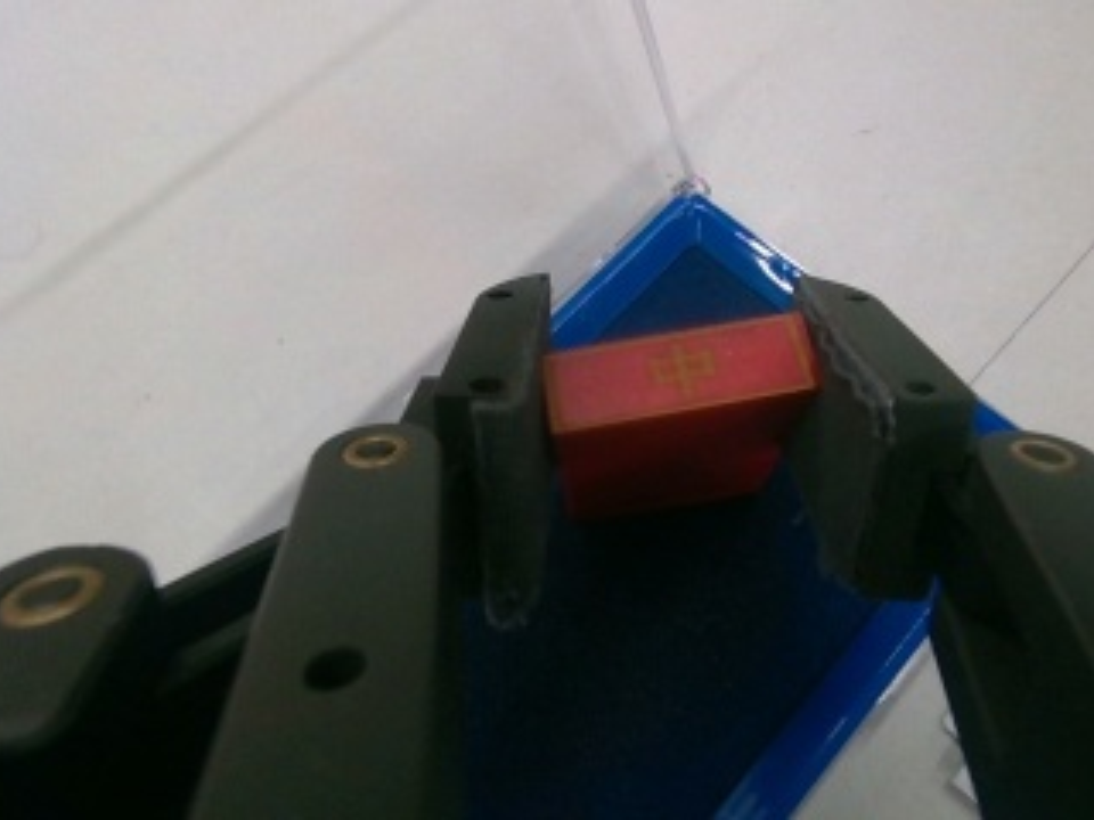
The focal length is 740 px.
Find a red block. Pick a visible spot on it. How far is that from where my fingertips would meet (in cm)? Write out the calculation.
Where the fingertips would meet: at (651, 378), depth: about 10.8 cm
Red block: at (675, 404), depth: about 9.4 cm
Ahead = object depth - fingertip depth = 9.4 - 10.8 = -1.4 cm
Right of the fingertips: about 0.2 cm
Down from the fingertips: about 0.4 cm
Distance = sqrt(ahead^2 + right^2 + down^2) = sqrt((-1.4)^2 + 0.2^2 + 0.4^2) = 1.5 cm
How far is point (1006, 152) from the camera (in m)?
0.165
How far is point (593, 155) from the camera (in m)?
0.168
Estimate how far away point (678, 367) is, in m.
0.097
